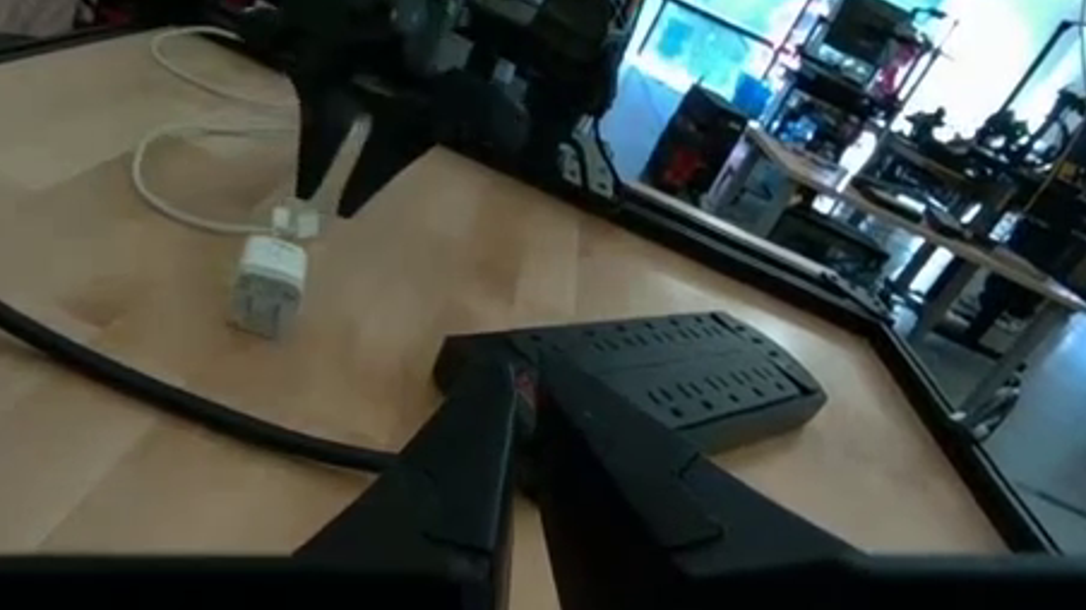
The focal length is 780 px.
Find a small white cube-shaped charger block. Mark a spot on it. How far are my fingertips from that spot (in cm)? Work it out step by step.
Where the fingertips would meet: at (521, 383), depth ≈ 10.9 cm
Small white cube-shaped charger block: at (275, 260), depth ≈ 36.4 cm
Ahead = object depth - fingertip depth = 36.4 - 10.9 = 25.5 cm
Right of the fingertips ≈ -9.0 cm
Down from the fingertips ≈ -1.4 cm
Distance = sqrt(ahead^2 + right^2 + down^2) = sqrt(25.5^2 + (-9.0)^2 + (-1.4)^2) = 27.1 cm
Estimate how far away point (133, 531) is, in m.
0.249
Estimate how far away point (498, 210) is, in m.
0.626
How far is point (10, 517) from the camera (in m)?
0.237
